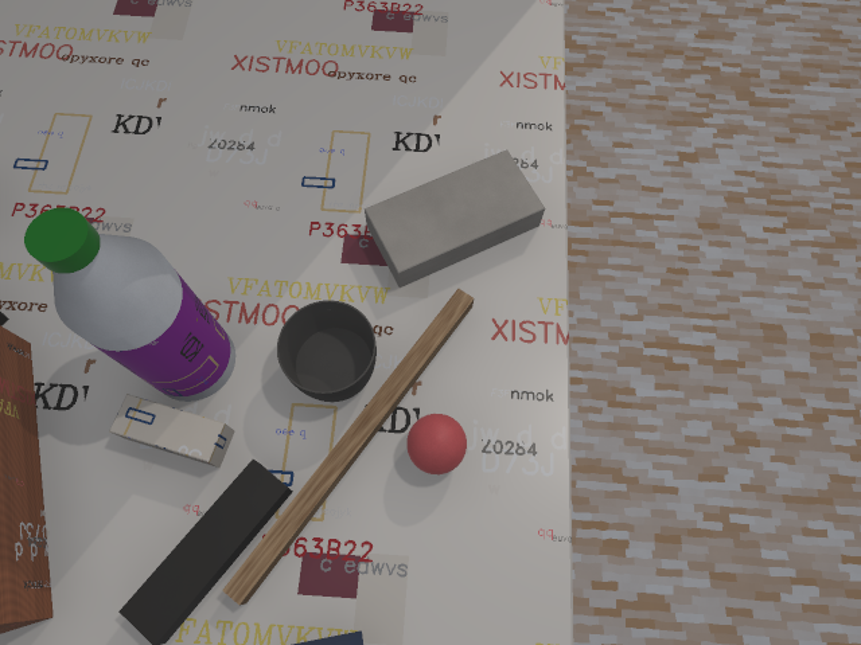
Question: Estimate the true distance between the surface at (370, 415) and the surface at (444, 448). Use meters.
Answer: around 0.064 meters

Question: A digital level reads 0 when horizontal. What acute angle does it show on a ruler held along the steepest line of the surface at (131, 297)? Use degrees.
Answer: around 64 deg

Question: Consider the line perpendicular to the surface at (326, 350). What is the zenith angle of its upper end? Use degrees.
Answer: around 0 deg

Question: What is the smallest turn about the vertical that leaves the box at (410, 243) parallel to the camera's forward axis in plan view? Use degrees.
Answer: around 62 deg

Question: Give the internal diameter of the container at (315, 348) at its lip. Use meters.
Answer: around 0.068 meters

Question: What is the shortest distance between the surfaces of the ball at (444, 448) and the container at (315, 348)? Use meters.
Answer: around 0.047 meters

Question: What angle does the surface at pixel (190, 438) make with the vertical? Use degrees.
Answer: around 90 deg

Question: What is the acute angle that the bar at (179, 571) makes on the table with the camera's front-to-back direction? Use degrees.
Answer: around 36 deg

